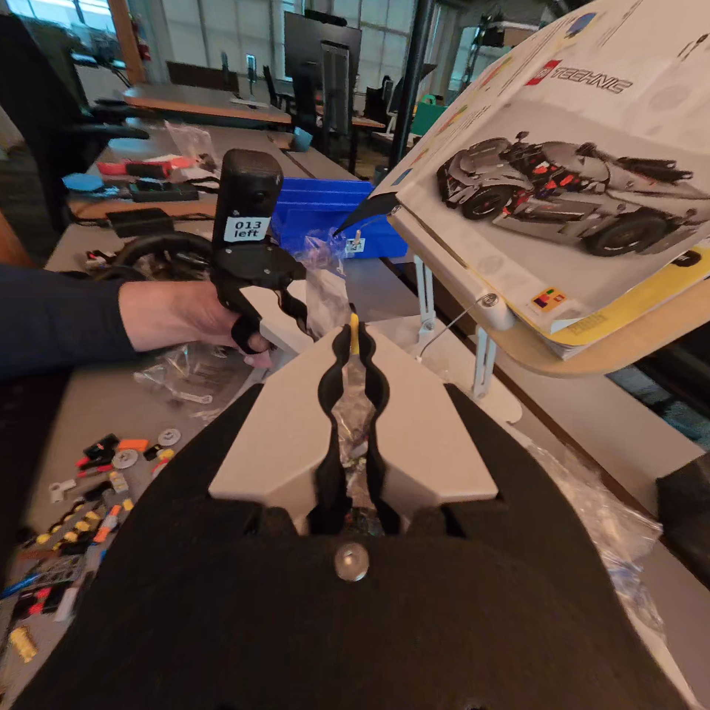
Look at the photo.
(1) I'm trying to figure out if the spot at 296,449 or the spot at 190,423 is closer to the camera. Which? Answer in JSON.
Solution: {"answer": "spot at 296,449"}
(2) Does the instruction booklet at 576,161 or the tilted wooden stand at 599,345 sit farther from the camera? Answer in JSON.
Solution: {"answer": "instruction booklet"}
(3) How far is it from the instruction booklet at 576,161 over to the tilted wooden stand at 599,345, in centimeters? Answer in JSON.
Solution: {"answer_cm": 15.4}
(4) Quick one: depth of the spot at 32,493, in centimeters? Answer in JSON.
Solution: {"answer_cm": 24.4}
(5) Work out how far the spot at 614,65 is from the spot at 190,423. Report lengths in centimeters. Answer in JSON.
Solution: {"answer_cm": 48.8}
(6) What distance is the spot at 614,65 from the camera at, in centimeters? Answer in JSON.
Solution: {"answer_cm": 23.8}
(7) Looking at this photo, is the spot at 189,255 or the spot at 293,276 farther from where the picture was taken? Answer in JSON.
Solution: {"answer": "spot at 189,255"}
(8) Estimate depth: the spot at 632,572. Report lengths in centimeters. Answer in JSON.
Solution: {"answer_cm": 20.2}
